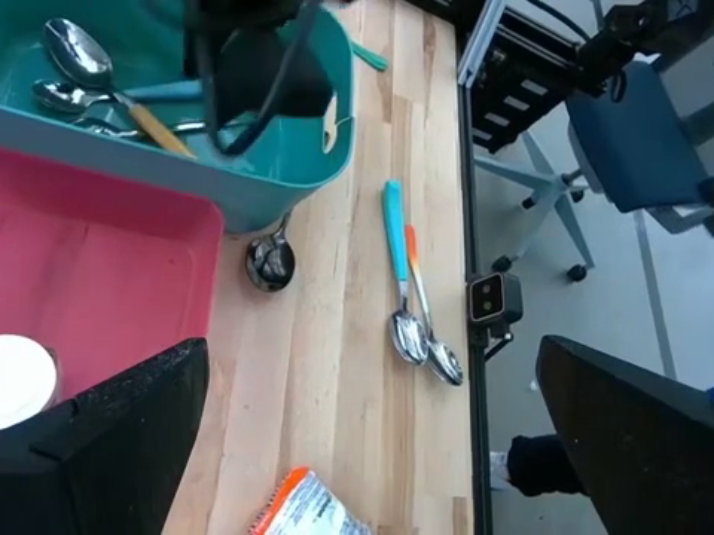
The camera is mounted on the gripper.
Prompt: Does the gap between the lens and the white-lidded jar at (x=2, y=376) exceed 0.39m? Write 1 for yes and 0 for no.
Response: 0

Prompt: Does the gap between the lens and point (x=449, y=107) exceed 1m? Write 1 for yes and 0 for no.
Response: 0

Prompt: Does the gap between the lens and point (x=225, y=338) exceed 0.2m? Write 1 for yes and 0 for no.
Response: 1

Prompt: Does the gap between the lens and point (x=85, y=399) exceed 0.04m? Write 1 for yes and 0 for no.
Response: 1

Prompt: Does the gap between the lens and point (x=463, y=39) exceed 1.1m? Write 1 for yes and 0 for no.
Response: 0

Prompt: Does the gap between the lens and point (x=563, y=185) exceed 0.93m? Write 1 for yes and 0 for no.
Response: 1

